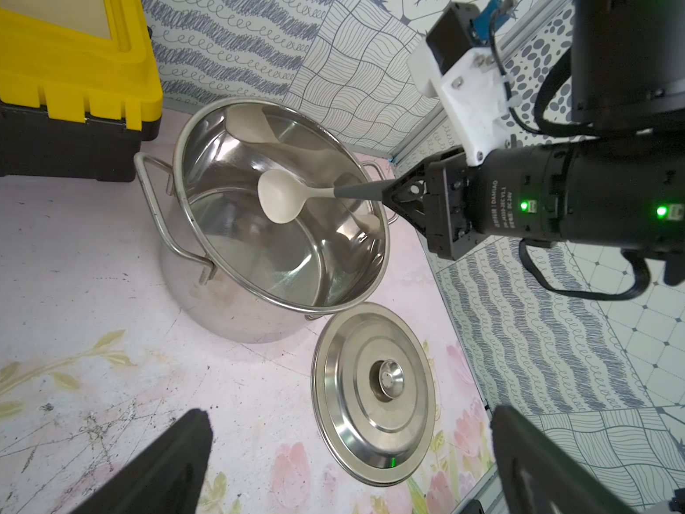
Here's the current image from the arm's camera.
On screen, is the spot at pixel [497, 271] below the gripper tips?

No.

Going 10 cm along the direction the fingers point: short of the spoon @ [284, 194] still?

Yes

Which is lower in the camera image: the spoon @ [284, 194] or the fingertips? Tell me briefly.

In the camera image, the fingertips appear lower than the spoon @ [284, 194].

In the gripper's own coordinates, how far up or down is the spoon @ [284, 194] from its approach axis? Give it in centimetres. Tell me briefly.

Go 3.2 cm down.

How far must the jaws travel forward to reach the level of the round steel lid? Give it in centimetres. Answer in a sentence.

Along the gripper's pointing direction, the round steel lid lies ahead of the fingertips by 29.0 cm.

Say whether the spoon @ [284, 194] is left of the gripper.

Yes

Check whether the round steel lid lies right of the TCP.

Yes

